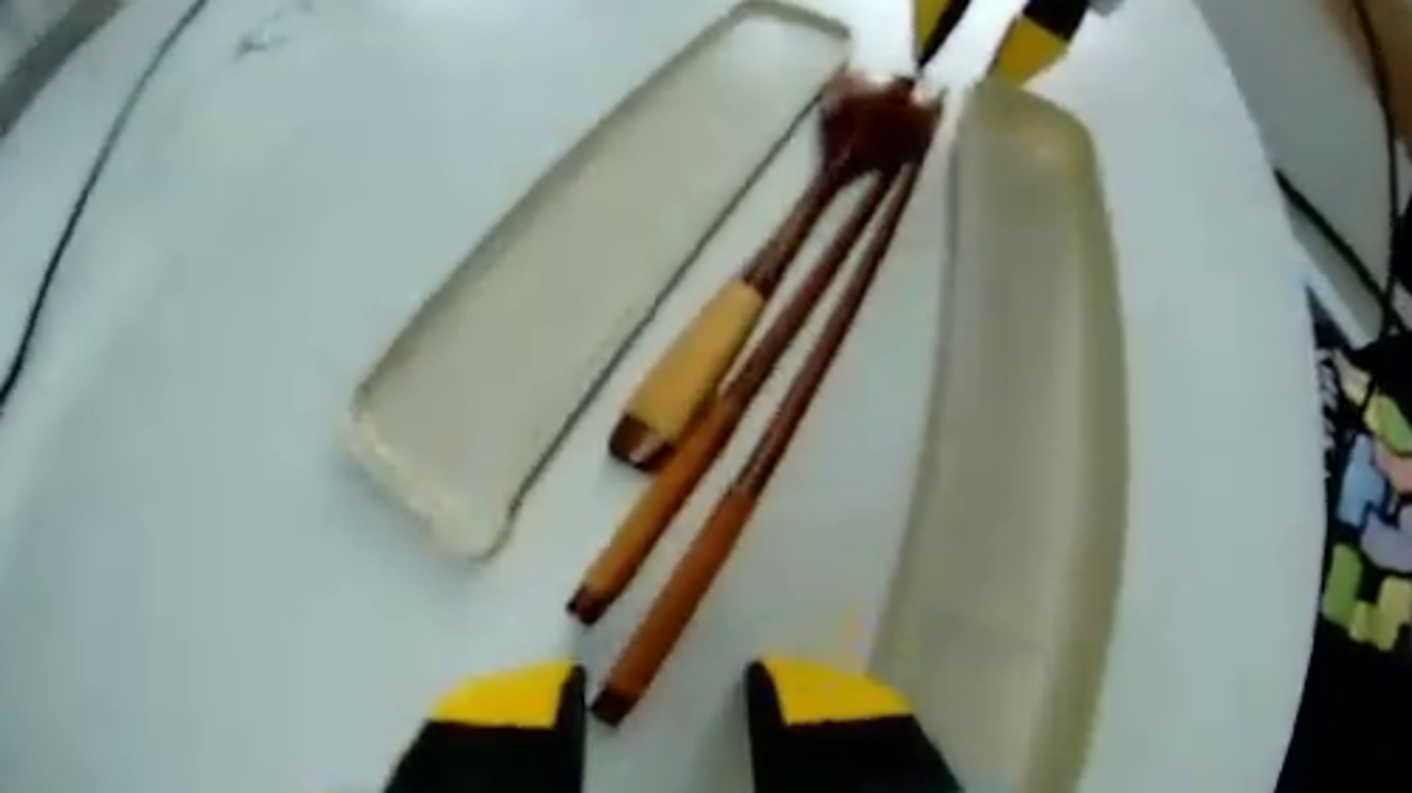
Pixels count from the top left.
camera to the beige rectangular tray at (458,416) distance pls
14.5 centimeters

